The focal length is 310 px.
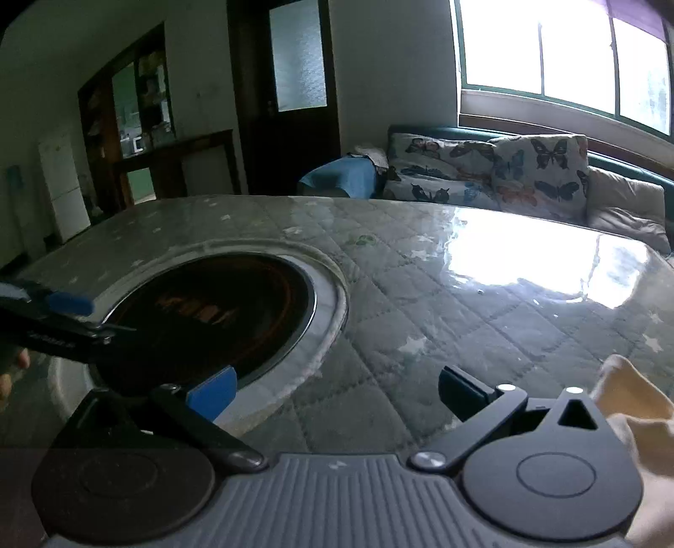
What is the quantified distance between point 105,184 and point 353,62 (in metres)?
3.692

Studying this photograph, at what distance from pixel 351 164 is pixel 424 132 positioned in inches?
23.63

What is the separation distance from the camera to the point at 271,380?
0.185 meters

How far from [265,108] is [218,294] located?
2552mm

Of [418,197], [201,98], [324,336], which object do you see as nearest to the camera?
[324,336]

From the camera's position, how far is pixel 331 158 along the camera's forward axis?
80.59 inches

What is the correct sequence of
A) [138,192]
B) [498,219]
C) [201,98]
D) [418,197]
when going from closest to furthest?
[498,219], [418,197], [201,98], [138,192]

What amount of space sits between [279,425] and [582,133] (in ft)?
8.795

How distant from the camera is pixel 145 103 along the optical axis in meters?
2.367

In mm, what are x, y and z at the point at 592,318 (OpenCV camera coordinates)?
(218, 23, 205)

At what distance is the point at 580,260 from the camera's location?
287 millimetres

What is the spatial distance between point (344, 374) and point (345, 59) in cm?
207.3

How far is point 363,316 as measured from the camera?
0.238 metres

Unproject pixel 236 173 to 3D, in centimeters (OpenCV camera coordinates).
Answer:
(-87.0, -98.3, 237.2)

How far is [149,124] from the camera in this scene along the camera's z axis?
2.554 metres

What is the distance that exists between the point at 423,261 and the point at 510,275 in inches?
3.50

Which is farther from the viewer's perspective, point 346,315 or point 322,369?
point 346,315

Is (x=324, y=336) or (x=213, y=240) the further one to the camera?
(x=213, y=240)

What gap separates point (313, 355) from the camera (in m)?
0.203

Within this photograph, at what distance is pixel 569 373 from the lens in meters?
0.164

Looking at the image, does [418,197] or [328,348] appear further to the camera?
[418,197]

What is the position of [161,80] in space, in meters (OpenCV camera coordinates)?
(-1.827, -2.139, 2.220)

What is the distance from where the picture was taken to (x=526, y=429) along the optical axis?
0.071 m
